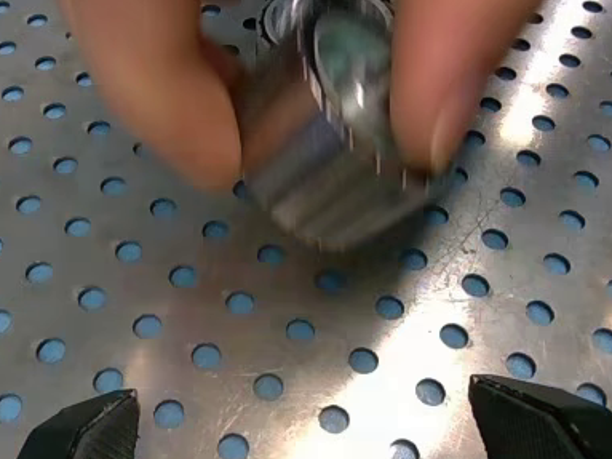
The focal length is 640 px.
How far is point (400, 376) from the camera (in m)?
0.14
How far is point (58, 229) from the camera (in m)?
0.16
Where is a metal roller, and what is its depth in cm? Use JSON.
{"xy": [325, 168], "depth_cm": 11.0}
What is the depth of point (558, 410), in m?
0.08
